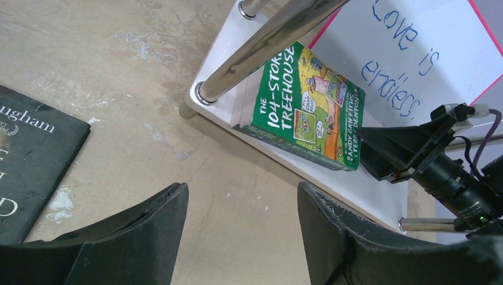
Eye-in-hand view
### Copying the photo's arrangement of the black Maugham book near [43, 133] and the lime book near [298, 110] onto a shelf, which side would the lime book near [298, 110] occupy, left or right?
right

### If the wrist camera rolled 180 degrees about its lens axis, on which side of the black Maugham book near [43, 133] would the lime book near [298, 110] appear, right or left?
left

